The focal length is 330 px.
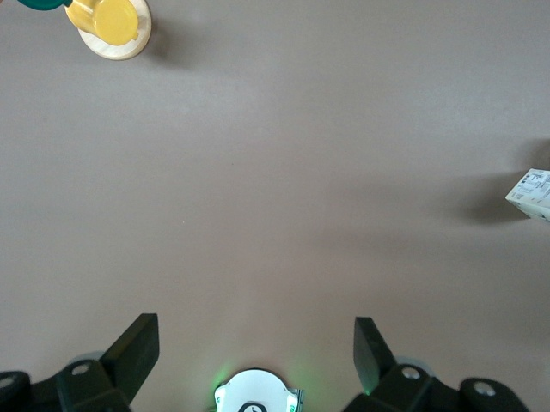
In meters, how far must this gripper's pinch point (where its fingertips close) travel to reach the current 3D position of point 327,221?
0.51

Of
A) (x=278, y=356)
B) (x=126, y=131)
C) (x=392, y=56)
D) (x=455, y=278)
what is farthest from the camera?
(x=278, y=356)

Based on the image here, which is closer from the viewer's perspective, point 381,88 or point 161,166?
point 381,88

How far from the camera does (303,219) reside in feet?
2.18

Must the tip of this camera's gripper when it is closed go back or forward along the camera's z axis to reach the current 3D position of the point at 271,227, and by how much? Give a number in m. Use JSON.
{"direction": "forward", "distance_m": 0.507}

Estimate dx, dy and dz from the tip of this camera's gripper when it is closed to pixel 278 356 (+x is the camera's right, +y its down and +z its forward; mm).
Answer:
(13, 265, 575)

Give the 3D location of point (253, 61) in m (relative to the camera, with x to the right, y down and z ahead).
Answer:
(-0.045, -0.269, 0.602)

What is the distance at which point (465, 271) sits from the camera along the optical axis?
678 millimetres

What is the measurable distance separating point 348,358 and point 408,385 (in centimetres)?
70.2

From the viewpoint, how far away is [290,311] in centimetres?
71.3

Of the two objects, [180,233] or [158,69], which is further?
[180,233]

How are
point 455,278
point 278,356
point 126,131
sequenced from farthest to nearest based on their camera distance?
point 278,356 > point 455,278 > point 126,131

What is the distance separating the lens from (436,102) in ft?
1.99

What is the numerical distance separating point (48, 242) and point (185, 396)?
1.509ft

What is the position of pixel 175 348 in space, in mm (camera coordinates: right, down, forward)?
(-229, 313, 744)

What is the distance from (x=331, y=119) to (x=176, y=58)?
0.30 meters

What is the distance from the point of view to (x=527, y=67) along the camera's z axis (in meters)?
0.59

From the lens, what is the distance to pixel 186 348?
29.23 inches

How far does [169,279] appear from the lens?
2.315 feet

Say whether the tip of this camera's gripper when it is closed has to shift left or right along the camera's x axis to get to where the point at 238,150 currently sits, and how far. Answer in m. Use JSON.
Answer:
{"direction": "left", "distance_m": 0.065}

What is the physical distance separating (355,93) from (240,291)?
0.46 metres

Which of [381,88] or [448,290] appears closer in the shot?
[381,88]

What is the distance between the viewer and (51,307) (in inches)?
28.74

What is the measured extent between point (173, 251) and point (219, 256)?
0.10 m

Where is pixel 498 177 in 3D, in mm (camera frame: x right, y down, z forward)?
(424, -62, 633)

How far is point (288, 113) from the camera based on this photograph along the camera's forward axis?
0.62 meters

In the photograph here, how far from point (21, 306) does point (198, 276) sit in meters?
0.41
